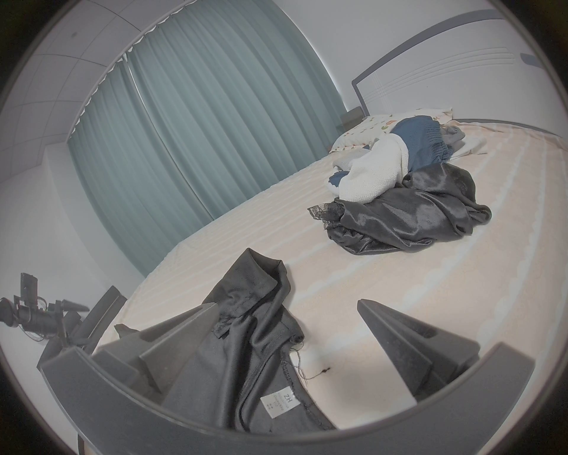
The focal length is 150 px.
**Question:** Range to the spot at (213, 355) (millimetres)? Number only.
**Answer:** 155

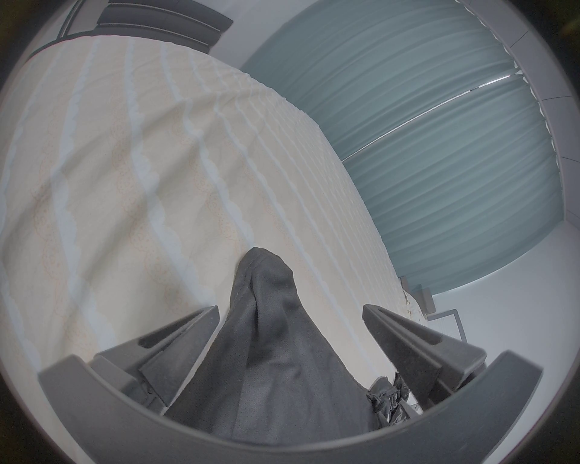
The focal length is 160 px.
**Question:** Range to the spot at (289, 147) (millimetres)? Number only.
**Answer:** 366

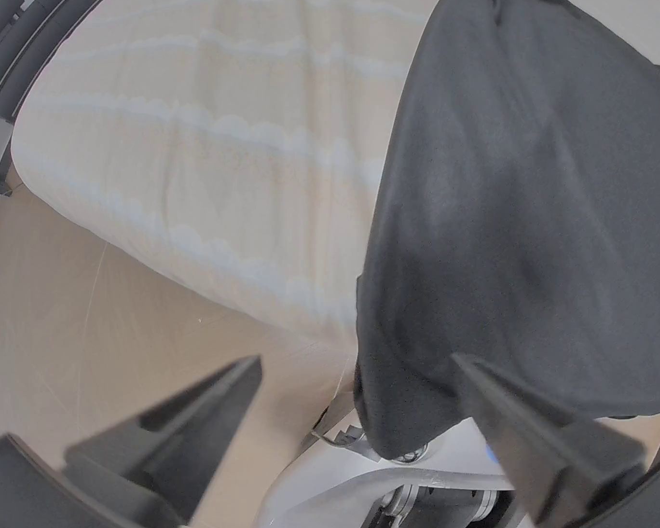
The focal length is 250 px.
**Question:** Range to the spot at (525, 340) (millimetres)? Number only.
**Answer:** 115

